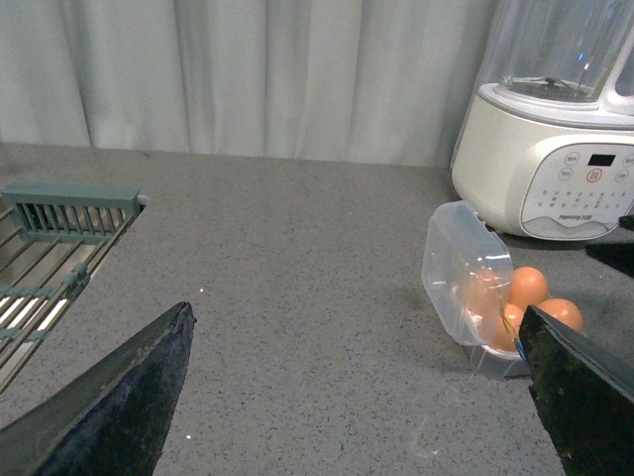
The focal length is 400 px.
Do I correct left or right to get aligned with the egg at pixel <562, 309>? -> For the egg at pixel <562, 309>, it's right.
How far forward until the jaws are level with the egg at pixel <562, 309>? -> Around 18.2 cm forward.
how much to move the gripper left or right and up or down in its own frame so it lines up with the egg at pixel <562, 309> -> Move 19.9 cm right and 14.9 cm down.
